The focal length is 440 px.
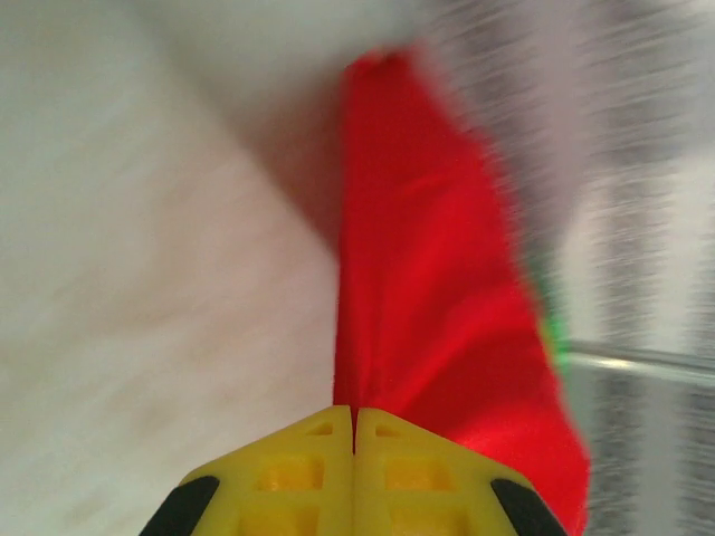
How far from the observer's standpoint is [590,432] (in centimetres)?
83.5

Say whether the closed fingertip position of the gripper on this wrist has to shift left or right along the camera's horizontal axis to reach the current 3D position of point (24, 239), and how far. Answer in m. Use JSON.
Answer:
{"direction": "left", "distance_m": 0.135}

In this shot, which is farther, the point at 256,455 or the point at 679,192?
the point at 679,192

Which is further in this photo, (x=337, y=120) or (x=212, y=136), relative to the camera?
(x=337, y=120)

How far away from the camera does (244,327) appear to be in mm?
284

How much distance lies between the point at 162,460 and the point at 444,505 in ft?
0.743

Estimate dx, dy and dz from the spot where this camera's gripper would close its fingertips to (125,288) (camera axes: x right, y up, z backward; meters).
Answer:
(-0.112, 0.026, -0.123)

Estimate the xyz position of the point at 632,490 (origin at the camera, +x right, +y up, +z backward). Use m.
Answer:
(0.494, -0.382, -0.758)

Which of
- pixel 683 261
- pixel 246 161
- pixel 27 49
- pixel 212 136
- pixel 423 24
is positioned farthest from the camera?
pixel 683 261

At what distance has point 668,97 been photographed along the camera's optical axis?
0.435 m

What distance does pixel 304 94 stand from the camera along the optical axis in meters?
0.318

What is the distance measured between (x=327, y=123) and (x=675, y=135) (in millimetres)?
387

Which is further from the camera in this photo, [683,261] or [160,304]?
[683,261]

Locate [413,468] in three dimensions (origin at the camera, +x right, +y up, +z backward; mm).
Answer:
(11, -33, -72)

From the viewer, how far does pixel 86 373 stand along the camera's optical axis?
0.203 m

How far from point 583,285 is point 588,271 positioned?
0.042 meters

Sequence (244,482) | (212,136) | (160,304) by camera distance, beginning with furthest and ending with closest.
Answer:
1. (212,136)
2. (160,304)
3. (244,482)

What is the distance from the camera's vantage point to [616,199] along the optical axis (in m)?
0.565

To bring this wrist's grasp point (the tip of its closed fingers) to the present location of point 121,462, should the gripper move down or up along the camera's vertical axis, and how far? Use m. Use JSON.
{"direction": "down", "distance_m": 0.062}

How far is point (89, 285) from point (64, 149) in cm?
6.1

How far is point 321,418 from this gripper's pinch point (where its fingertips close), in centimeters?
1.3

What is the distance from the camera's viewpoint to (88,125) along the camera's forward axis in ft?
0.646

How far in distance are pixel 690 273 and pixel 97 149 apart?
74.7 centimetres

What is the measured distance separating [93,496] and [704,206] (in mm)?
665

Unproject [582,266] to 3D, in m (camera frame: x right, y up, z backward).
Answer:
(0.373, 0.009, -0.701)

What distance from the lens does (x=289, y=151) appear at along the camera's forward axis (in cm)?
31.0

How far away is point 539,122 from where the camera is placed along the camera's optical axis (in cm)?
50.8
